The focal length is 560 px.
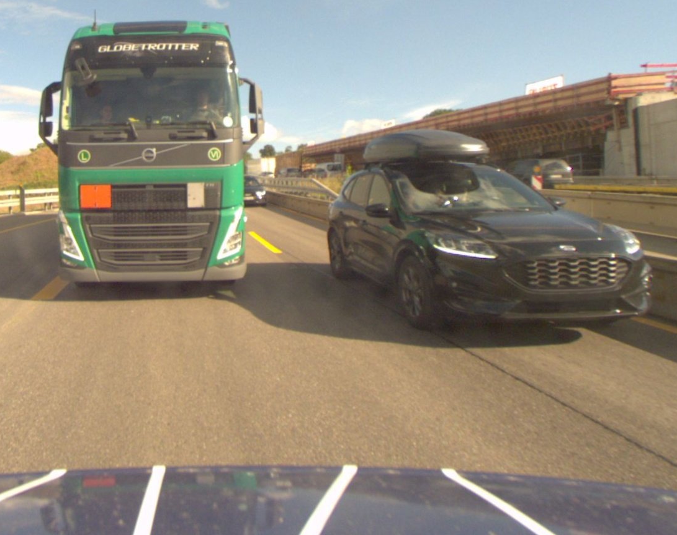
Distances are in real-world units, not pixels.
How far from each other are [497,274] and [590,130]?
124ft

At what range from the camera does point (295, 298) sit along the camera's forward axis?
315 inches

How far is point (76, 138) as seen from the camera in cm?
708

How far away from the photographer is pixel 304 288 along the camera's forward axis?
28.4 ft

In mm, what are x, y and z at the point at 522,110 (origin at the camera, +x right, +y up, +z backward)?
(11498, 10681, -42388)

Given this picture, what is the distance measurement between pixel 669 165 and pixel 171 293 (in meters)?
32.4

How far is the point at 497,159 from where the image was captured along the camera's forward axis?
1909 inches

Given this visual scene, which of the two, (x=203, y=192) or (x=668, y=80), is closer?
(x=203, y=192)

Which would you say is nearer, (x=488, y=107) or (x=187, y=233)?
(x=187, y=233)

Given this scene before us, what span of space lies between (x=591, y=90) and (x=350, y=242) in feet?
110

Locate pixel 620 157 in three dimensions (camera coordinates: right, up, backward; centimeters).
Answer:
(1444, 630, -3666)

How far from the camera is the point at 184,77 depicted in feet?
21.3

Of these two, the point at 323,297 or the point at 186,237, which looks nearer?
the point at 186,237

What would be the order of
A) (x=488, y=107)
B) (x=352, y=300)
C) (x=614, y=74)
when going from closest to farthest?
1. (x=352, y=300)
2. (x=614, y=74)
3. (x=488, y=107)

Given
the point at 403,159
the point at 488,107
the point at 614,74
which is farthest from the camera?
the point at 488,107

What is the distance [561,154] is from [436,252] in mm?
44896

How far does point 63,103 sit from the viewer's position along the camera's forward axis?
621cm

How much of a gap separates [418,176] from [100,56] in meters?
4.36

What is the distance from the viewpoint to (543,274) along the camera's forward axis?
614cm

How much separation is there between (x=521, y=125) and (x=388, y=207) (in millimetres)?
40309

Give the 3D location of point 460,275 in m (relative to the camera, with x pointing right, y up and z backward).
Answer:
(1.00, -0.04, -5.81)

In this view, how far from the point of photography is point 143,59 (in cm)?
638

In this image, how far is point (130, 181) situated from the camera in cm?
630
